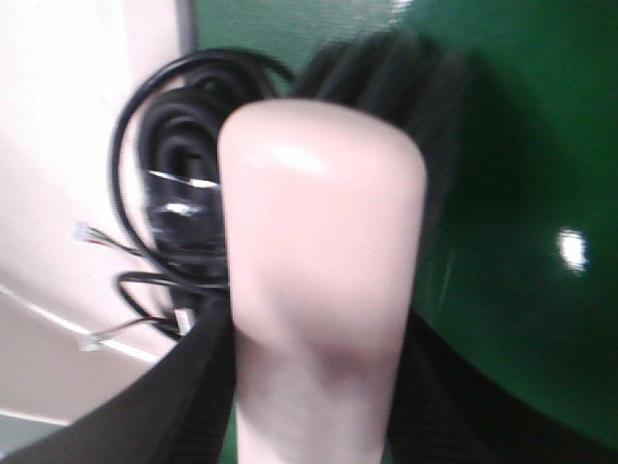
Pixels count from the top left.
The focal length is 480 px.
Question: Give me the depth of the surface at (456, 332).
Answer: about 15.6 cm

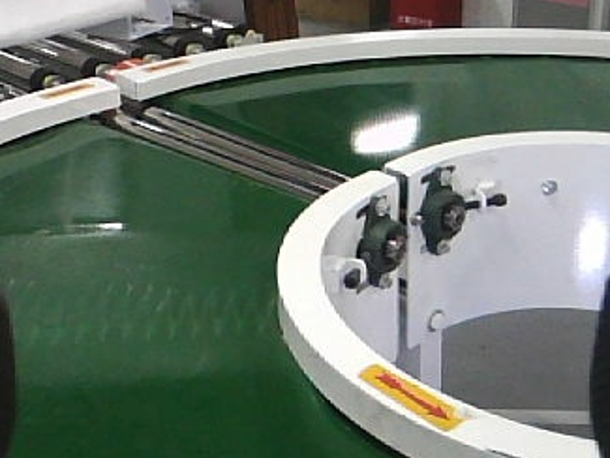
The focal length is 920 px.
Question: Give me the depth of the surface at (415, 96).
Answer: about 139.1 cm

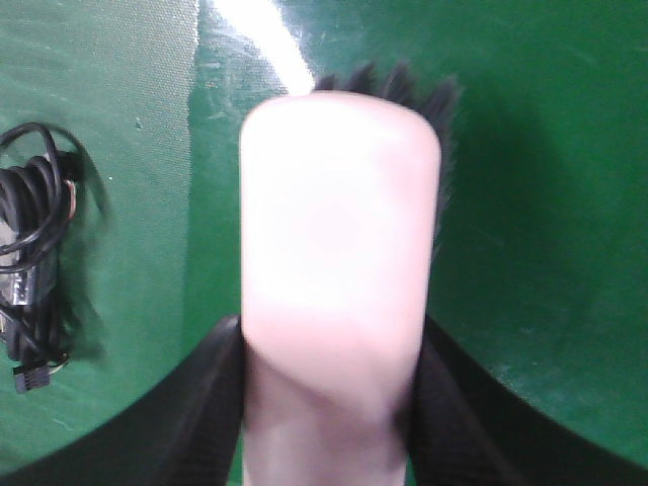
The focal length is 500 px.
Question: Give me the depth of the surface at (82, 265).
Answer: about 25.1 cm

